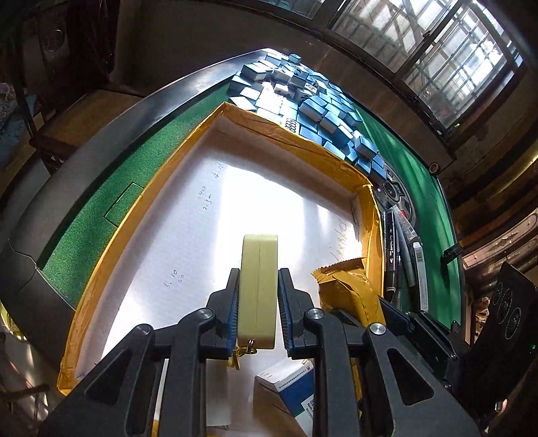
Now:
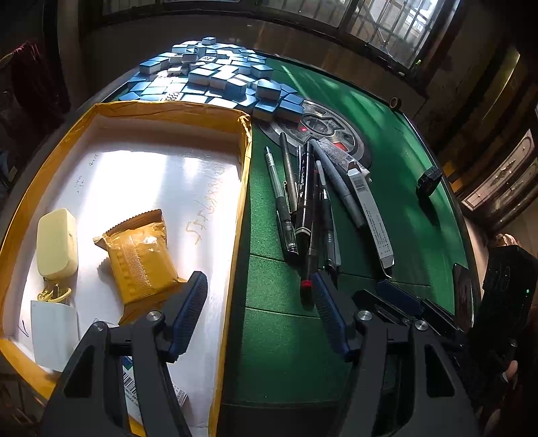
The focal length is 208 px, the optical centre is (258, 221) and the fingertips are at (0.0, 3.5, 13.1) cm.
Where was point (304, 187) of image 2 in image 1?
[393, 255]
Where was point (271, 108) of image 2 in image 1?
[368, 169]
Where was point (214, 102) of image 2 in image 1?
[328, 147]
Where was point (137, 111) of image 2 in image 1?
[271, 134]
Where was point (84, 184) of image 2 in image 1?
[212, 200]
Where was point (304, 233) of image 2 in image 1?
[393, 291]
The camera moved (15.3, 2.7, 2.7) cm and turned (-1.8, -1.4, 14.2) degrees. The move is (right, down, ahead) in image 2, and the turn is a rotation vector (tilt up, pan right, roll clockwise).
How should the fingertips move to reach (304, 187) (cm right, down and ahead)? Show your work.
In image 1: (393, 255)
Lens distortion: too large to triangulate
Estimated depth: about 21.5 cm
Right of the camera: about 4.9 cm
Down from the camera: about -3.6 cm
From the fingertips = (right, down, depth) - fingertips = (4.9, -3.6, 21.5) - (0.0, 3.5, 13.1) = (4.9, -7.1, 8.4) cm
Between the fingers? no
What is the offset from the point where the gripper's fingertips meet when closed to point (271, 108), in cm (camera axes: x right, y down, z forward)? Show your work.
In image 1: (368, 169)
Lens distortion: too large to triangulate
Estimated depth: about 29.0 cm
Right of the camera: about 2.0 cm
Down from the camera: about -17.6 cm
From the fingertips = (right, down, depth) - fingertips = (2.0, -17.6, 29.0) - (0.0, 3.5, 13.1) = (2.0, -21.1, 15.9) cm
Between the fingers? no
